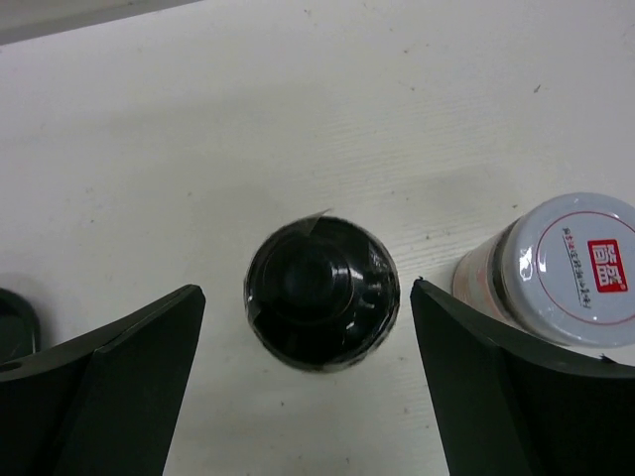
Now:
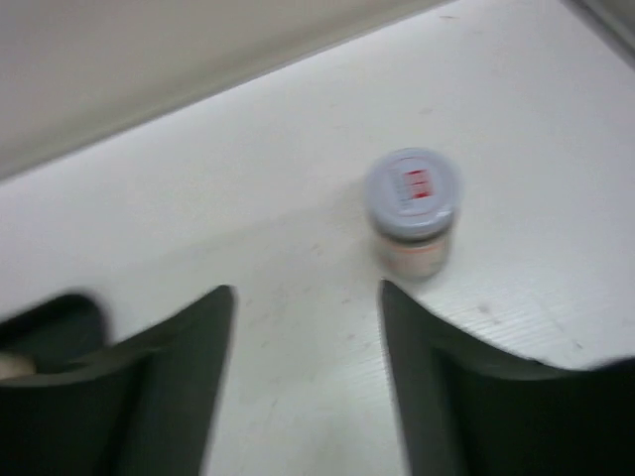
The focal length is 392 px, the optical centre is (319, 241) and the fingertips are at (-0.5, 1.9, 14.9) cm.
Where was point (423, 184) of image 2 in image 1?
[616, 268]
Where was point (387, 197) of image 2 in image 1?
[558, 278]
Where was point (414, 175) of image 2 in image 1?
[602, 247]
